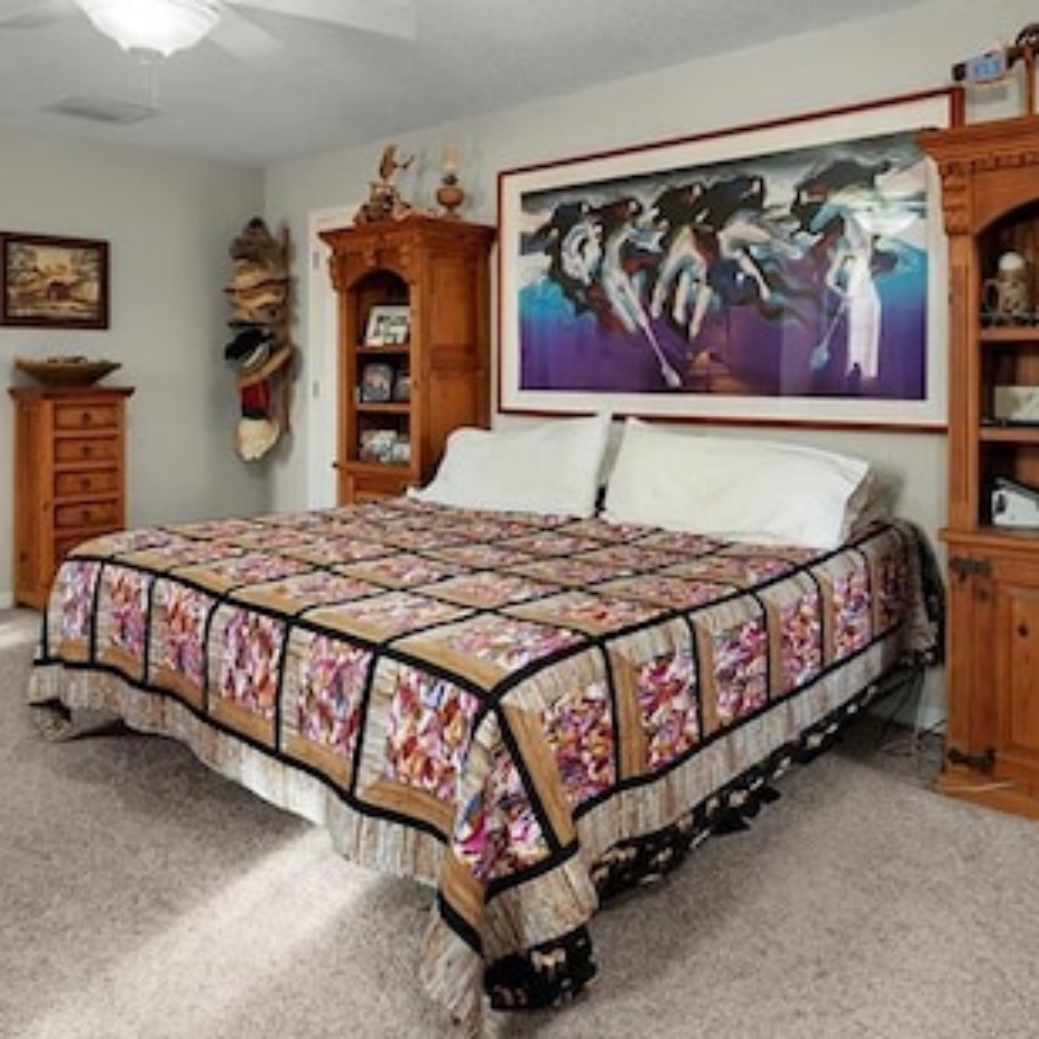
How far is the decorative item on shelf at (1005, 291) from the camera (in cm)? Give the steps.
Edges: (1009, 249), (1008, 325)
True span: about 23.3 cm
Apparent span = sqrt((1009 - 1008)^2 + (325 - 249)^2) = 76 px
Focal length: about 1000 px
Depth = focal length * true span / apparent span = 1000 * 23.3 / 76 = 306.6 cm
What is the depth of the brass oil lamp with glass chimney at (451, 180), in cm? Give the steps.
Edges: (446, 144), (457, 217)
True span: about 35.1 cm
Apparent span = sqrt((457 - 446)^2 + (217 - 144)^2) = 74 px
Depth = focal length * true span / apparent span = 1000 * 35.1 / 74 = 474.3 cm
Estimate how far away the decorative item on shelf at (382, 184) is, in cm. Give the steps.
Edges: (395, 143), (364, 222)
True span: about 40.3 cm
Apparent span = sqrt((395 - 364)^2 + (222 - 143)^2) = 85 px
Depth = focal length * true span / apparent span = 1000 * 40.3 / 85 = 474.1 cm
